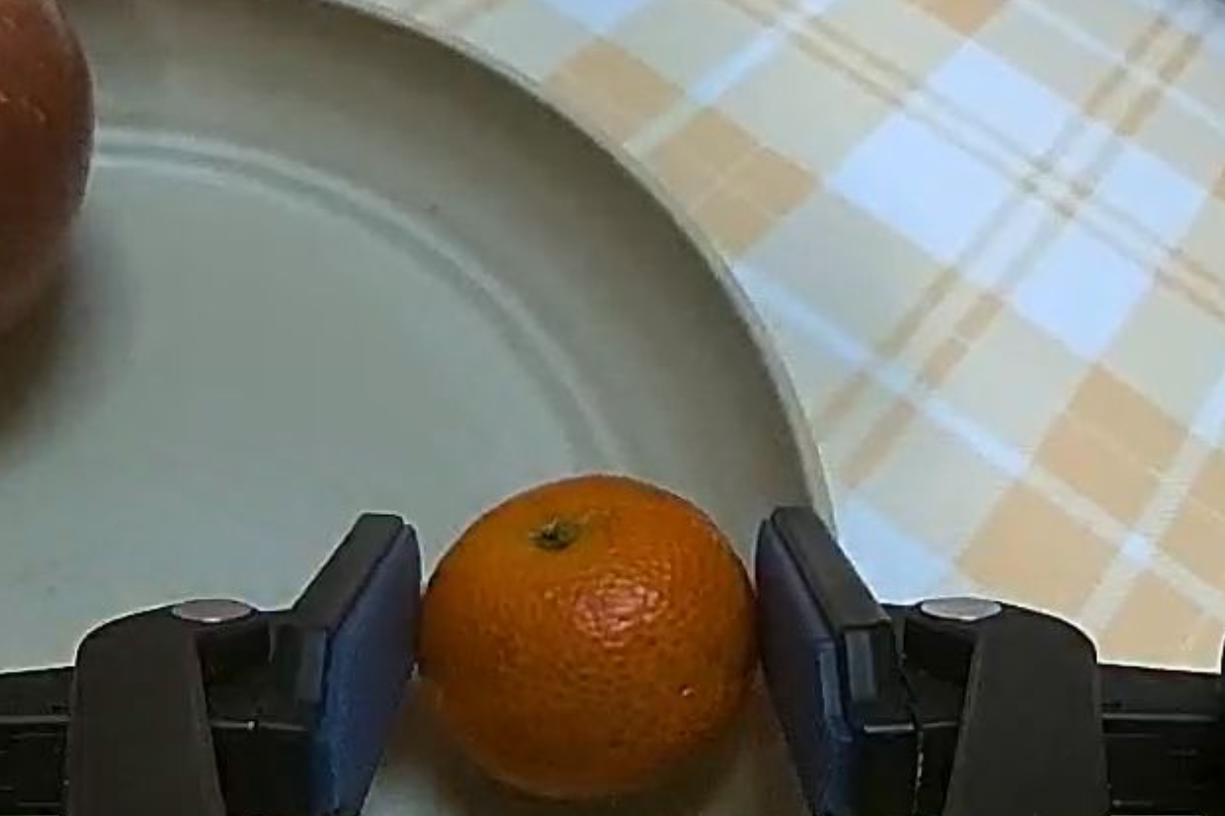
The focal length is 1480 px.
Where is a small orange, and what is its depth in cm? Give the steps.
Position in the image: (582, 649)
Opposite edges: (450, 728), (727, 543)
Apparent size = √((727 - 450)² + (728 - 543)²) = 333 px
Real size ≈ 3.3 cm
Depth = focal length × real size / apparent size = 1480 × 3.3 / 333 = 14.7 cm
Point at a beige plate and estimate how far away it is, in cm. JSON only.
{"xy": [354, 284], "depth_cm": 21.3}
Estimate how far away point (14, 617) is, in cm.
17.6
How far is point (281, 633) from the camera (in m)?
0.108
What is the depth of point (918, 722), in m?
0.100
